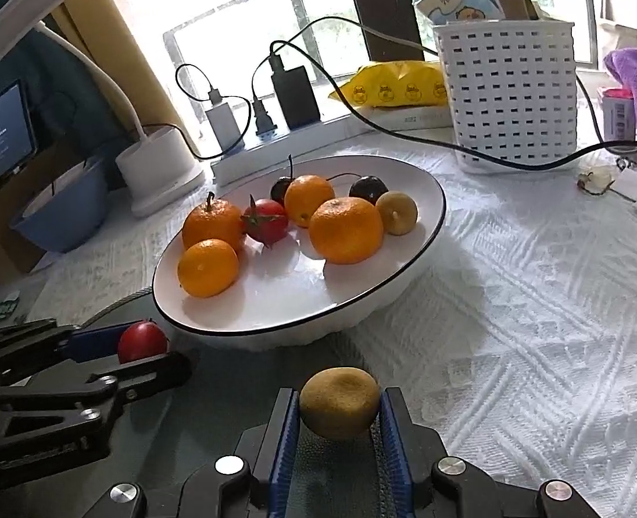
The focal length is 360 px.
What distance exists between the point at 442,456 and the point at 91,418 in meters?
0.120

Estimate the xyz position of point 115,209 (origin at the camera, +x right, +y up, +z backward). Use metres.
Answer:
(-0.294, 0.079, -0.457)

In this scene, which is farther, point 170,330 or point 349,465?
point 170,330

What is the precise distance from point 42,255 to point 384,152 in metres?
0.524

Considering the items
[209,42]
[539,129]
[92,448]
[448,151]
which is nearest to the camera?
[92,448]

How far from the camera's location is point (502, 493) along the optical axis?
6.2 centimetres

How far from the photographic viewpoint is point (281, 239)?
9.30 inches

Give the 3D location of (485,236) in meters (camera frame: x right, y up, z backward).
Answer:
(0.096, 0.015, -0.191)

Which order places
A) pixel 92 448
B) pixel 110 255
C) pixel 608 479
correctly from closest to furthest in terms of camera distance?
pixel 608 479
pixel 92 448
pixel 110 255

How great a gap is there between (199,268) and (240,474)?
14.3 cm

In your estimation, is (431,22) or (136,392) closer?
(136,392)

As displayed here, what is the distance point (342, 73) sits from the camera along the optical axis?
1756 millimetres

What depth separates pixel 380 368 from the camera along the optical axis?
148 millimetres

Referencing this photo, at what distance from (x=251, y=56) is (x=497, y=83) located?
73.97 inches

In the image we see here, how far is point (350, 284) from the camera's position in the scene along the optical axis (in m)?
0.182

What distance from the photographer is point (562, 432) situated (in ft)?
0.315

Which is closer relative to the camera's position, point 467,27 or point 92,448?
point 92,448

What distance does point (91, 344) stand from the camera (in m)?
0.176

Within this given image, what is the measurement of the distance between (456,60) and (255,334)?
0.679 ft

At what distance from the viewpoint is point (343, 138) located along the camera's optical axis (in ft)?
1.236

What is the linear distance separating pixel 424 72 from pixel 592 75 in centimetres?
178.1

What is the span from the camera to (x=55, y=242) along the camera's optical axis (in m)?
0.382

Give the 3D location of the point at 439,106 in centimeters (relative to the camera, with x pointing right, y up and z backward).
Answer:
(11.8, 15.6, -32.2)
